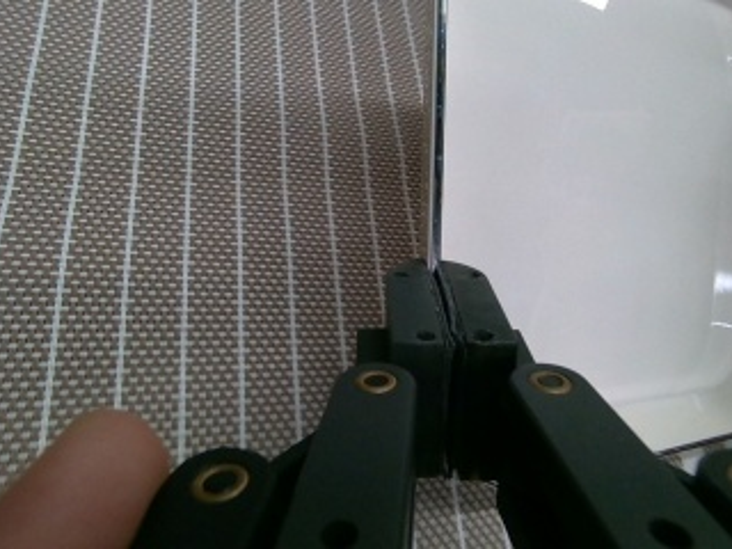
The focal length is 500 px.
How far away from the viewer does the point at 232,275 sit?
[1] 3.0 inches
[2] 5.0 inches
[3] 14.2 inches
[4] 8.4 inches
[2]
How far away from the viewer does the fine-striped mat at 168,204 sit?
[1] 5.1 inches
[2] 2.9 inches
[1]
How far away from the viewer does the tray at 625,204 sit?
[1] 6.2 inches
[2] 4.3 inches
[1]
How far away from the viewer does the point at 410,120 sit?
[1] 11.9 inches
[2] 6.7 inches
[2]
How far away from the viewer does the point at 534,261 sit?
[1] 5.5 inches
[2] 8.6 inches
[1]
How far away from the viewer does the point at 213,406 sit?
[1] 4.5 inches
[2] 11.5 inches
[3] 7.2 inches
[1]
